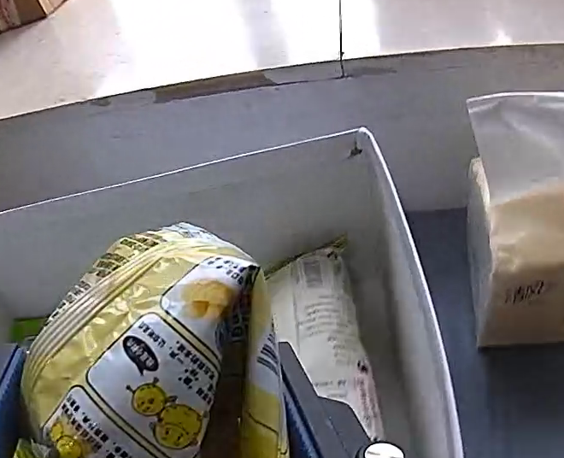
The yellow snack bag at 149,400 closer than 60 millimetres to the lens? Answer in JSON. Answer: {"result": false}
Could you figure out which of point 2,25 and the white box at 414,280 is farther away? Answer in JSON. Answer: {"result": "point 2,25"}
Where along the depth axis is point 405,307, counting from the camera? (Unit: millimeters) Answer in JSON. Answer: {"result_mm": 248}
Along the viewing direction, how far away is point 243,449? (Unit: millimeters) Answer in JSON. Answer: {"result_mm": 96}
